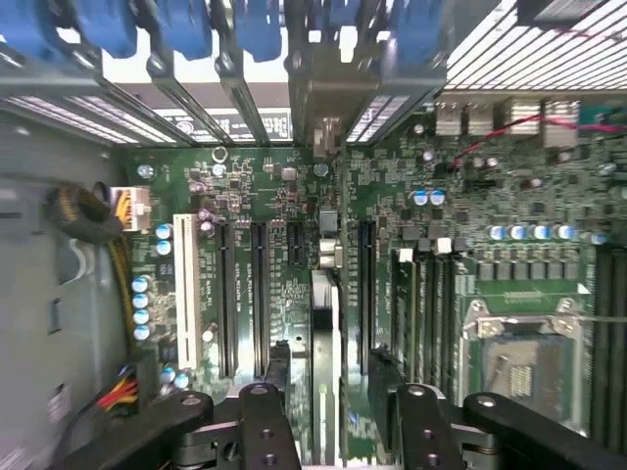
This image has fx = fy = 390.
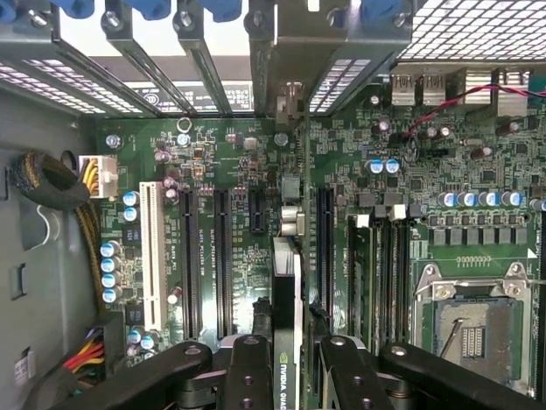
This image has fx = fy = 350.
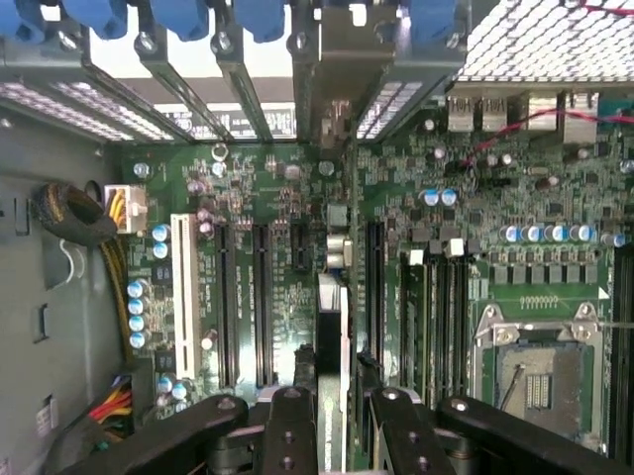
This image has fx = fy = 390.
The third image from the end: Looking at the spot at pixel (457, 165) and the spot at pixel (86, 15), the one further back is the spot at pixel (457, 165).
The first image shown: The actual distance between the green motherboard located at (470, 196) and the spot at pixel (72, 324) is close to two hundred twenty millimetres.
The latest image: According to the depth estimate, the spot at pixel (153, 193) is two hundred ten millimetres from the camera.
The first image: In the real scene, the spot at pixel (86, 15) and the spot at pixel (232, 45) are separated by thirty-six millimetres, point to point.
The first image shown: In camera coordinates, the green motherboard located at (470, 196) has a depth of two hundred twenty-six millimetres.
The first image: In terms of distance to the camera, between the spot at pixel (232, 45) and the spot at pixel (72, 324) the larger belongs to the spot at pixel (72, 324).
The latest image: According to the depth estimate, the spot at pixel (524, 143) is two hundred fifteen millimetres from the camera.
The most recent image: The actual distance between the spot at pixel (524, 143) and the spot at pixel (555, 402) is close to one hundred fifty millimetres.
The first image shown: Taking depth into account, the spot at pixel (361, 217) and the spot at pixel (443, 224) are forty-eight millimetres apart.
